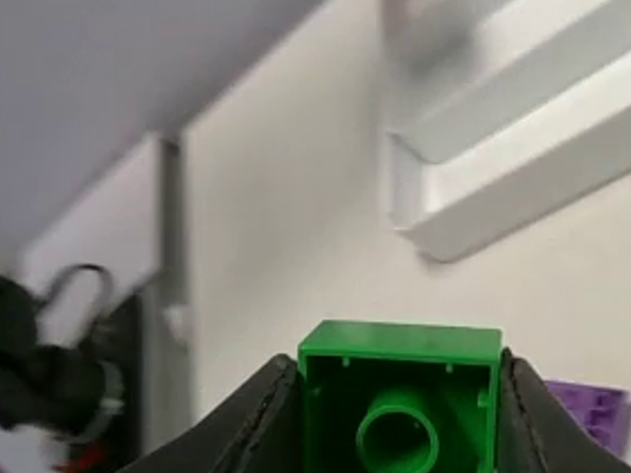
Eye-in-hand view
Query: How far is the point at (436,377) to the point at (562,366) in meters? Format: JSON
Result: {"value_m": 0.310}
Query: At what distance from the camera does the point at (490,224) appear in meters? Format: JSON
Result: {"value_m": 0.487}
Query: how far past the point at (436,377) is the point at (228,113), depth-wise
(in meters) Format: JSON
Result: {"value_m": 0.686}
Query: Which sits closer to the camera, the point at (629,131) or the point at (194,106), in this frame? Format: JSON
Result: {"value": "point at (629,131)"}
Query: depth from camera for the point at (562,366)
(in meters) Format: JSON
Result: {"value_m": 0.425}
